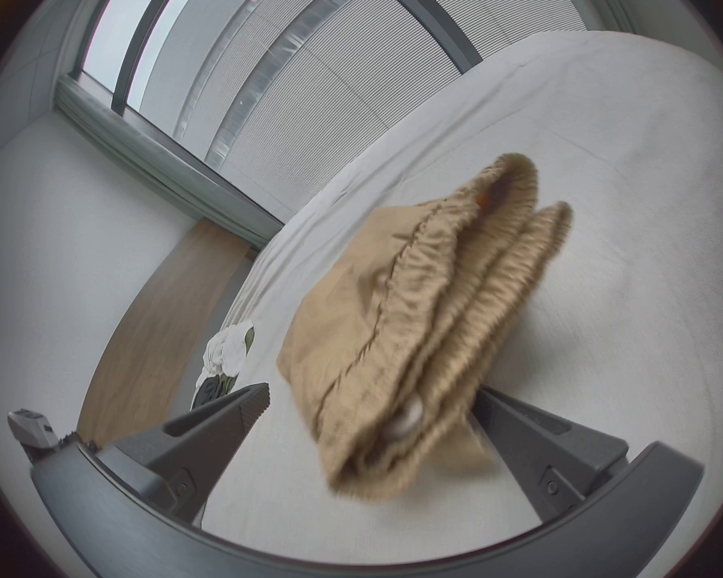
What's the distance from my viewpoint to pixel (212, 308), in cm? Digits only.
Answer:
99.7
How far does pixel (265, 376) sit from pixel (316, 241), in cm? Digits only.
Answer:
30.7
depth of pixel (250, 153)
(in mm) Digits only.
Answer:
954
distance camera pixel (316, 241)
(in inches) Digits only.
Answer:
18.9
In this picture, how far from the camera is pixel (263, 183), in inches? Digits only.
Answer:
42.6
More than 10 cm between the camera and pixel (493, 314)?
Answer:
No.
